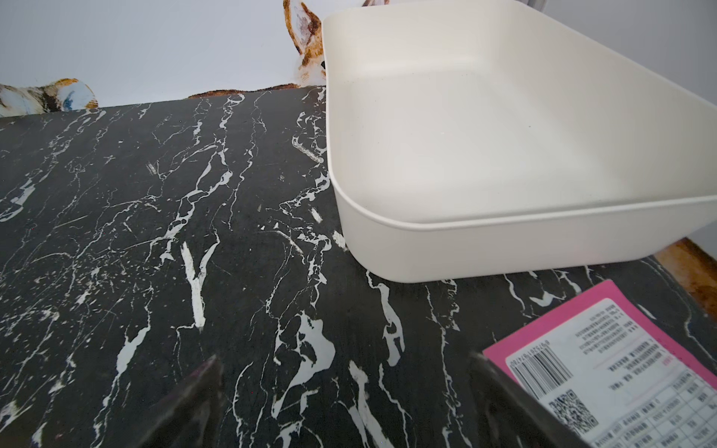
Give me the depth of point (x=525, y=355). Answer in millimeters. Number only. 153
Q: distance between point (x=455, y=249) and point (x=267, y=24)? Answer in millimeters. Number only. 385
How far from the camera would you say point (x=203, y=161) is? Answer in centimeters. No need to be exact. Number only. 29
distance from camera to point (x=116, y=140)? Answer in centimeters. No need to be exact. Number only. 32
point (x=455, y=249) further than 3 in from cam Yep
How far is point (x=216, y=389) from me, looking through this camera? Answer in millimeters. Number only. 83
